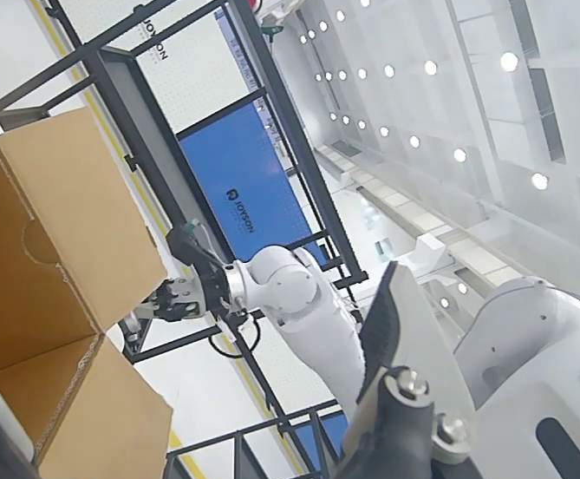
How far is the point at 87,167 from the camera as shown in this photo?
0.431 meters

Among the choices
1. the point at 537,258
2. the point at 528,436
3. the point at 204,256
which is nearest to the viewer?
the point at 528,436

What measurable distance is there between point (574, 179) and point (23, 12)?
569.1 centimetres

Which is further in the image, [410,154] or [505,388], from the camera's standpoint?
[410,154]

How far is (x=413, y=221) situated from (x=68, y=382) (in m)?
6.803

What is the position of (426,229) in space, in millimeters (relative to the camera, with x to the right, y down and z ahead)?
(1973, -144, 6752)

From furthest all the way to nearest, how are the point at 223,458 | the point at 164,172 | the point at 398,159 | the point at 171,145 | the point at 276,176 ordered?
the point at 398,159, the point at 276,176, the point at 223,458, the point at 171,145, the point at 164,172

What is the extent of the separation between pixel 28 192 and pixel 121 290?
154mm

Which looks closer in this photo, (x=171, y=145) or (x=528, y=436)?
(x=528, y=436)

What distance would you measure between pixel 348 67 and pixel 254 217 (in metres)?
4.614

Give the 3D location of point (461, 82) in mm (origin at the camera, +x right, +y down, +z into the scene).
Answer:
(2086, -1935, 5732)

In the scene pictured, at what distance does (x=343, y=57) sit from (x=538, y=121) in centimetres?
289.9

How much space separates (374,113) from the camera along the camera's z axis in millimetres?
7147

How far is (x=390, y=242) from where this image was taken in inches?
274.01

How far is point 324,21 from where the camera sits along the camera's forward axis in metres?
6.688

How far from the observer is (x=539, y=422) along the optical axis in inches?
15.60

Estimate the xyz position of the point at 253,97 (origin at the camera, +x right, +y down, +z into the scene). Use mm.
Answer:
(-241, -957, 2841)

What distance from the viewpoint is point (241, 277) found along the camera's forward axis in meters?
0.629

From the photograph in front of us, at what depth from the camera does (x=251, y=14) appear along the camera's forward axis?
2.797 feet

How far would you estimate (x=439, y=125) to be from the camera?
21.180 ft

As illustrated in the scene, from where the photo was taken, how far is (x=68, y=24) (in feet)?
8.398

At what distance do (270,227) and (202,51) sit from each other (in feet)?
4.484
